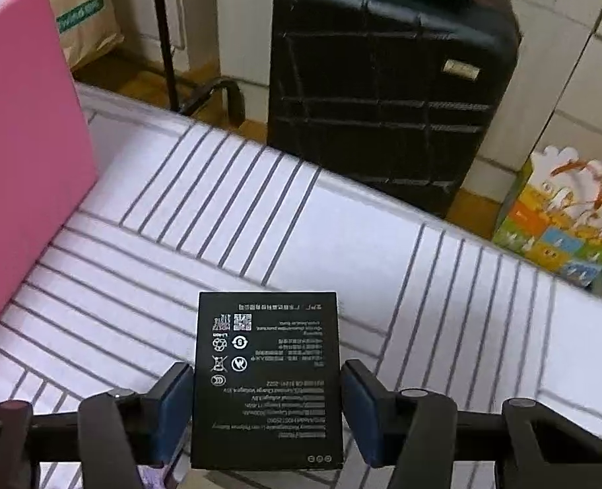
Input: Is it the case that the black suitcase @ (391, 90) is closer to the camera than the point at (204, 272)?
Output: no
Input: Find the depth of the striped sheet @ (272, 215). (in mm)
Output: 223 mm
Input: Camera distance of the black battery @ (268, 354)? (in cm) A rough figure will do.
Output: 14 cm
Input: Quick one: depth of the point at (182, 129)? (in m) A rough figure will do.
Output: 0.25 m
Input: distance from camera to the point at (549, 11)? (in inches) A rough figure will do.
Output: 27 in
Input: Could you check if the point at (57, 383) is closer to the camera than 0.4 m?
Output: yes
